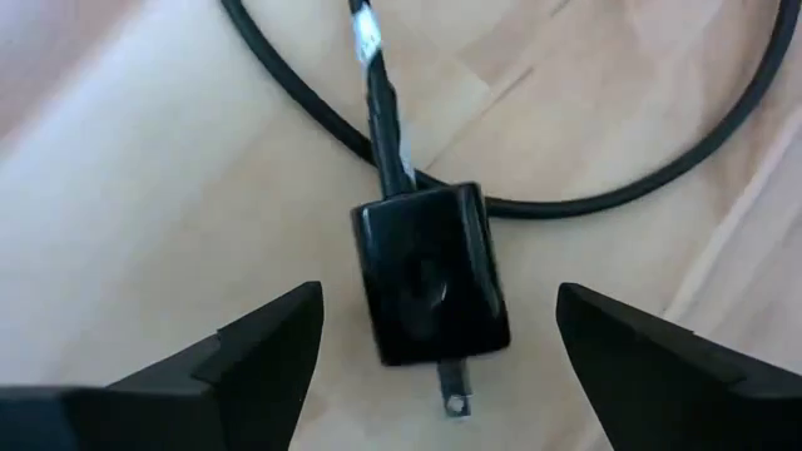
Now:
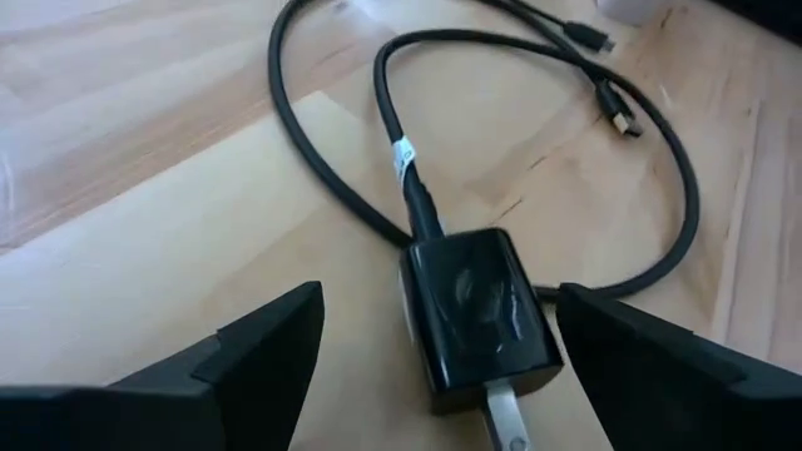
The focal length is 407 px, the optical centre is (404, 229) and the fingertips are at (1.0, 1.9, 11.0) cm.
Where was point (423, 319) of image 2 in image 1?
[372, 297]
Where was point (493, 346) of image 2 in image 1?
[435, 331]
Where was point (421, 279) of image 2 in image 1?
[371, 253]
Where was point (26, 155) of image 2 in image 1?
out of view
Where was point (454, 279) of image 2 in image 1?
[404, 255]
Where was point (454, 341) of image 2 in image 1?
[400, 321]
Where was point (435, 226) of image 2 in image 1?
[396, 164]
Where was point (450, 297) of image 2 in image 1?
[398, 277]
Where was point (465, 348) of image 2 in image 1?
[408, 333]
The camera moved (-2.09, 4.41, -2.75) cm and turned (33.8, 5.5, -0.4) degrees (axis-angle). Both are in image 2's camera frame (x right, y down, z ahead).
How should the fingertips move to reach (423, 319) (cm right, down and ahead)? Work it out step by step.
Same point in image 1: (372, 297)
Lens distortion: small
Without the rotation = (372, 297) rotated by (-33.8, -5.5, 0.4) degrees = (310, 616)
Parallax in y = 616 - 319 = 297 px
Pixels from centre = 616 - 229 = 387 px
Depth = (focal length * move down - pixels from centre * move ahead) / parallax = (407 * 4.41 - 387 * (-2.75)) / 297 = (1794.87 - (-1064.25)) / 297 = 2859.12 / 297 = 9.6 cm
Right of the camera = (x - centre x) * depth / focal length = (423 - 404) * 9.6 / 407 = 0.4 cm
Down from the camera = (y - centre y) * depth / focal length = (319 - 229) * 9.6 / 407 = 2.1 cm
From the fingertips = (right, down, depth) - fingertips = (0.4, 2.1, 9.6) - (1.0, 1.9, 11.0) = (-0.6, 0.2, -1.4) cm
Between the fingers? yes
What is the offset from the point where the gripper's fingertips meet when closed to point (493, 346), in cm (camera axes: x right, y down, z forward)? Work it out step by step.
Same point in image 1: (435, 331)
Lens distortion: small
Without the rotation = (435, 331) rotated by (-33.8, -5.5, 0.4) degrees = (397, 678)
Parallax in y = 678 - 346 = 332 px
Pixels from centre = 678 - 229 = 449 px
Depth = (focal length * move down - pixels from centre * move ahead) / parallax = (407 * 4.41 - 449 * (-2.75)) / 332 = (1794.87 - (-1234.75)) / 332 = 3029.62 / 332 = 9.1 cm
Right of the camera = (x - centre x) * depth / focal length = (493 - 404) * 9.1 / 407 = 2.0 cm
Down from the camera = (y - centre y) * depth / focal length = (346 - 229) * 9.1 / 407 = 2.6 cm
From the fingertips = (right, down, depth) - fingertips = (2.0, 2.6, 9.1) - (1.0, 1.9, 11.0) = (1.0, 0.7, -1.9) cm
Between the fingers? yes
